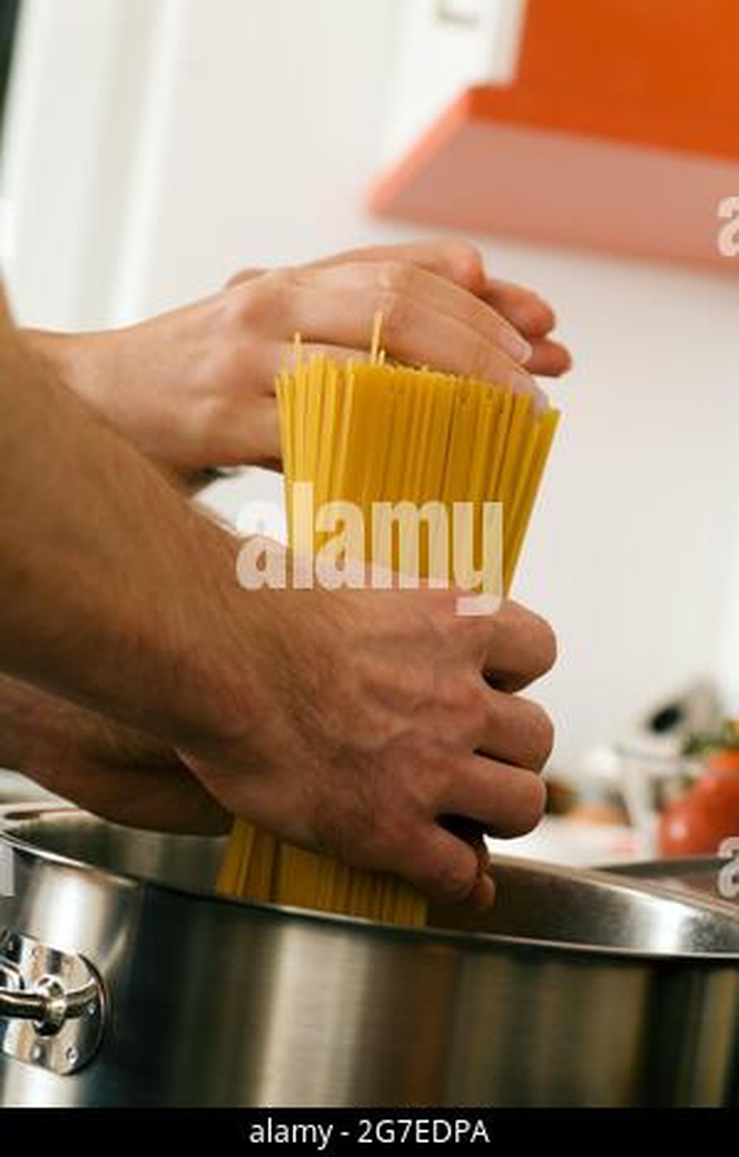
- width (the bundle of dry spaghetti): 8.3 cm
